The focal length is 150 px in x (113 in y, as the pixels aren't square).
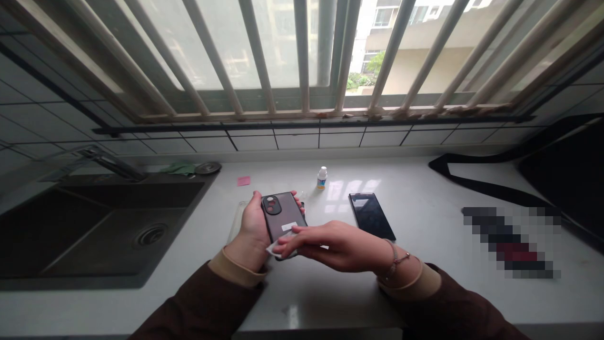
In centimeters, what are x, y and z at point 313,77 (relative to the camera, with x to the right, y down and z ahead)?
(4.0, -40.3, 50.5)

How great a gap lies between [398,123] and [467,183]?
31.6 centimetres

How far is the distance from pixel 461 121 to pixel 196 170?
910mm

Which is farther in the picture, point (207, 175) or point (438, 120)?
point (207, 175)

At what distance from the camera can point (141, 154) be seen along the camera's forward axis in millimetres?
587

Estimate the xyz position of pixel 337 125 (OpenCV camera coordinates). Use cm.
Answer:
(11.2, -18.9, 48.3)

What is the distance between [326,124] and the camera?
0.483 metres

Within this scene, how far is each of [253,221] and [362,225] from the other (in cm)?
25.3

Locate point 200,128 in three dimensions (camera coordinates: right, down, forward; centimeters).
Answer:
(-31.8, -17.4, 49.3)

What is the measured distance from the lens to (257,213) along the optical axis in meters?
0.290

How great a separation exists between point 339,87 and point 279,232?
1.588 ft

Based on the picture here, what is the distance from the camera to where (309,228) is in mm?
226

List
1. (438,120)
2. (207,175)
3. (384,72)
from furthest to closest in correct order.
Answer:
1. (207,175)
2. (438,120)
3. (384,72)

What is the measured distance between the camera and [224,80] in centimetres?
39.2

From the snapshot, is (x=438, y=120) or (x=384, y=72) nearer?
(x=384, y=72)

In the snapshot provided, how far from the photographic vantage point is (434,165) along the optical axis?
51.7 cm

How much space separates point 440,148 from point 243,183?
0.738 m

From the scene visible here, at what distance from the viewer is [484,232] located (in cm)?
33.9

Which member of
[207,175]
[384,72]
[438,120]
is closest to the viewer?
[384,72]

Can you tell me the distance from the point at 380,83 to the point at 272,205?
1.607ft

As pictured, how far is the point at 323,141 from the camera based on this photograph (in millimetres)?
537

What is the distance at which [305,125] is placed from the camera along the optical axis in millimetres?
483
